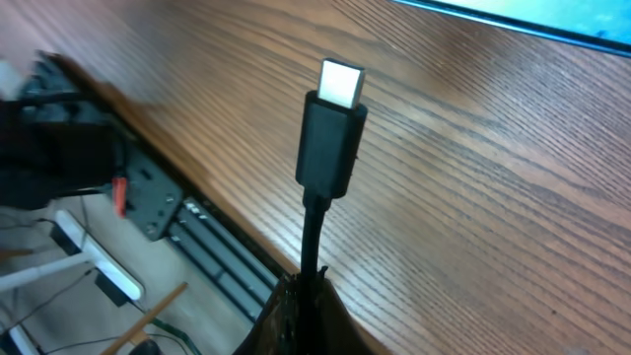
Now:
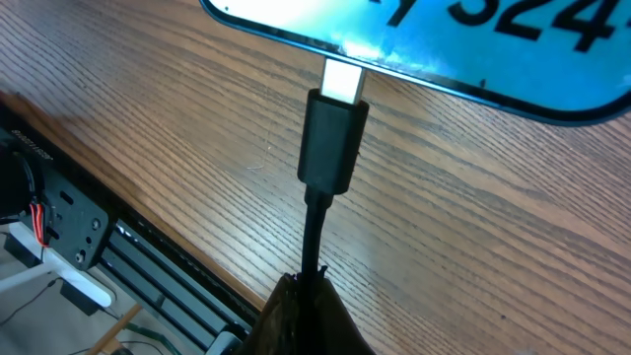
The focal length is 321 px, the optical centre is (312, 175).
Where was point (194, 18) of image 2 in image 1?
[274, 19]
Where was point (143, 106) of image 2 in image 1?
[219, 96]
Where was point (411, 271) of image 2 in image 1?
[462, 261]
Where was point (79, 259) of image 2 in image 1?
[150, 231]
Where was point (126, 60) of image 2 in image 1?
[208, 56]
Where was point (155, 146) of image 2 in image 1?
[226, 133]
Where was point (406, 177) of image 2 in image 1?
[463, 170]
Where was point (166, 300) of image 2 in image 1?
[225, 274]
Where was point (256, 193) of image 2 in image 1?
hidden
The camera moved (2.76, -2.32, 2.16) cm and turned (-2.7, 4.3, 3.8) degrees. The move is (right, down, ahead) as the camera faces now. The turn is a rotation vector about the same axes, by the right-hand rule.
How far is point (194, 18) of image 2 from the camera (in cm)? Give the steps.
In image 1: (274, 19)
Lens distortion: small
With the camera's turn undone = (274, 19) rotated by (2.7, -4.3, -3.8) degrees = (237, 1)
Parallax in x = 237 - 194 = 43 px
Pixels from centre = 237 - 312 = -75 px
Depth = (focal length · move right - pixels from centre · move ahead) / parallax = (321 · 2.76 - (-75) · 2.16) / 43 = (885.96 - (-162)) / 43 = 1047.96 / 43 = 24.4 cm
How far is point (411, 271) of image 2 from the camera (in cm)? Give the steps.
In image 1: (462, 261)
Lens distortion: small
With the camera's turn undone = (462, 261) rotated by (2.7, -4.3, -3.8) degrees = (437, 234)
Parallax in y = 234 - 271 = -37 px
Pixels from centre = 234 - 175 = 59 px
Depth = (focal length · move down - pixels from centre · move ahead) / parallax = (321 · (-2.32) - 59 · 2.16) / (-37) = (-744.72 - 127.44) / (-37) = -872.16 / (-37) = 23.6 cm
